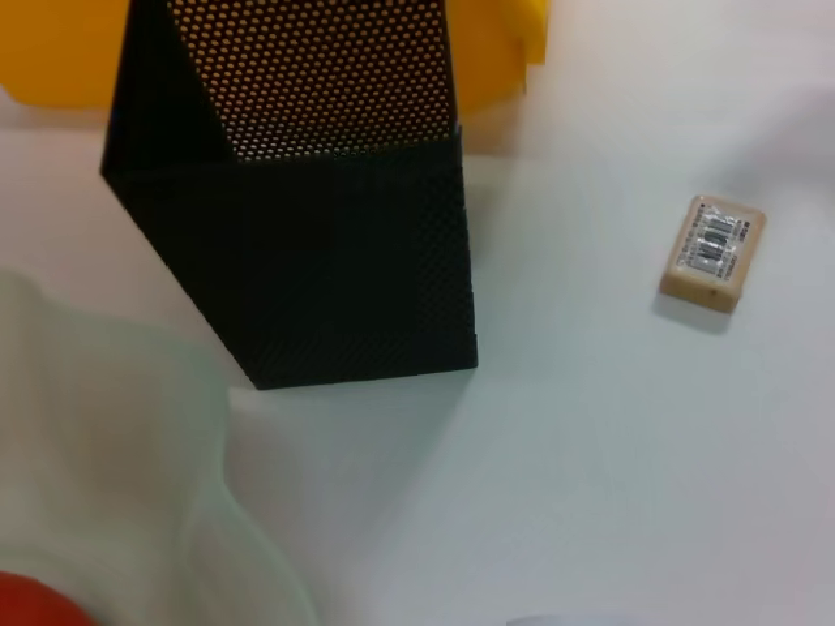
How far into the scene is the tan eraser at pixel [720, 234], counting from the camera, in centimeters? 24.7 cm
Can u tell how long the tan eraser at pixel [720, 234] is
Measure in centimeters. 3.4 cm
